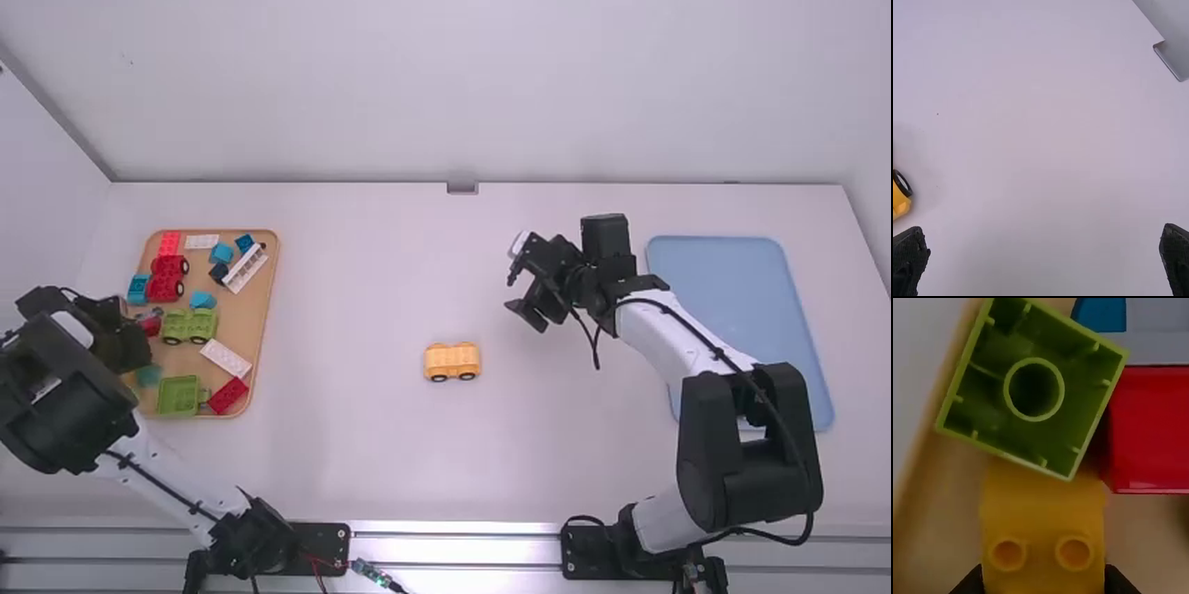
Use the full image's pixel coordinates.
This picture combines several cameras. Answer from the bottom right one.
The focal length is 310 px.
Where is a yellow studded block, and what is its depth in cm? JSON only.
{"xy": [1043, 555], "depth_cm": 7.5}
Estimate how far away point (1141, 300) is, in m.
0.076
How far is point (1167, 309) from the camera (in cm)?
7.4
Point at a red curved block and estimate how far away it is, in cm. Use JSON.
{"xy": [1188, 432], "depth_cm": 6.3}
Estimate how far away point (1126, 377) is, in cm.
6.9
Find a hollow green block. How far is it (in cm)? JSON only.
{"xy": [1034, 388], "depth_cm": 7.5}
